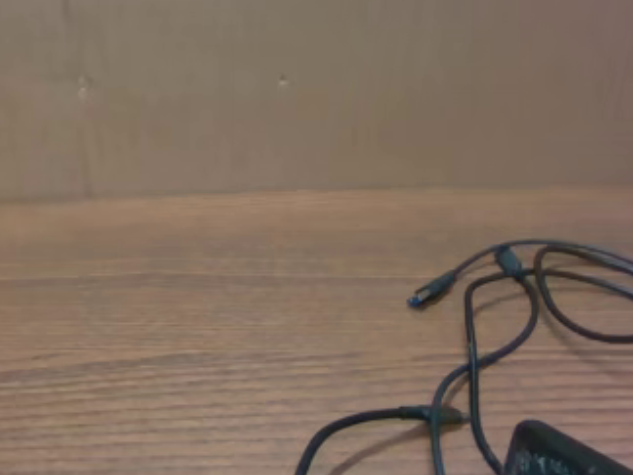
| camera depth of the surface at (x=475, y=253) (mm) | 531 |
| the surface at (x=497, y=313) z-depth (mm) | 456 |
| closest between the surface at (x=483, y=339) and the surface at (x=436, y=32) | surface at (x=483, y=339) |
